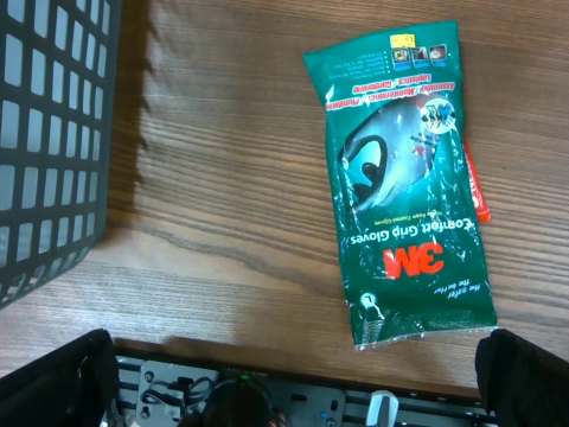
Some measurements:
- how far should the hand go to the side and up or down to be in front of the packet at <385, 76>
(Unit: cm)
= right 7.3; up 3.2
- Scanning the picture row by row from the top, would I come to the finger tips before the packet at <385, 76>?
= no
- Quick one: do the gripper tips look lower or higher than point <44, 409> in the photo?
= higher
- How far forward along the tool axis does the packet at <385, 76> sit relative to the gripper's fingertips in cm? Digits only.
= 28.8
